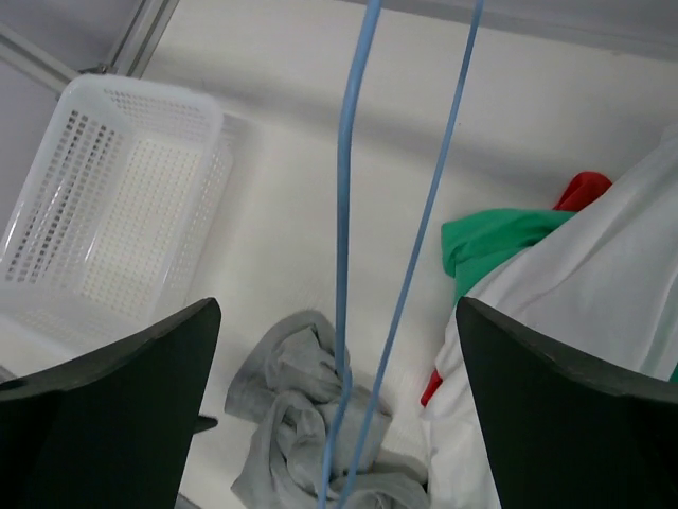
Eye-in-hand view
Looking at a transparency of this image from the side where it reads correctly, is the red garment at (587, 186) to the right or left?
Options: right | left
Answer:
right
Which side edge, left or right, could the red garment at (587, 186) reach only after the longer sideways trip?
Options: right | left
Answer:
left
